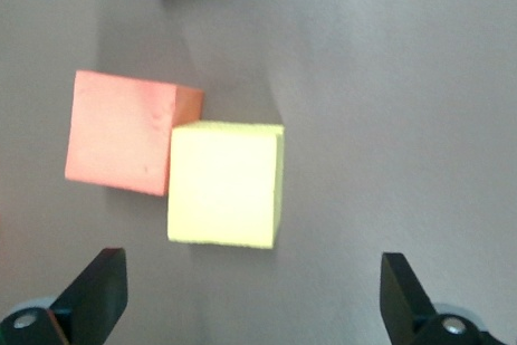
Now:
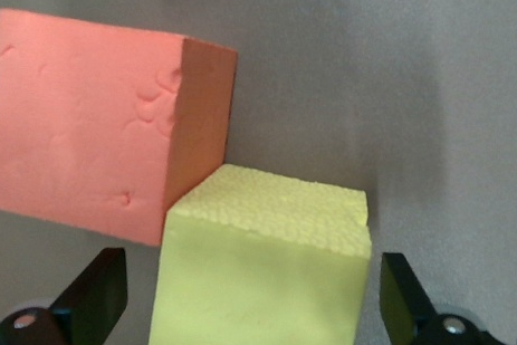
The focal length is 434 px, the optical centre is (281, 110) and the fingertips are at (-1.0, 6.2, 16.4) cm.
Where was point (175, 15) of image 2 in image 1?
[174, 32]
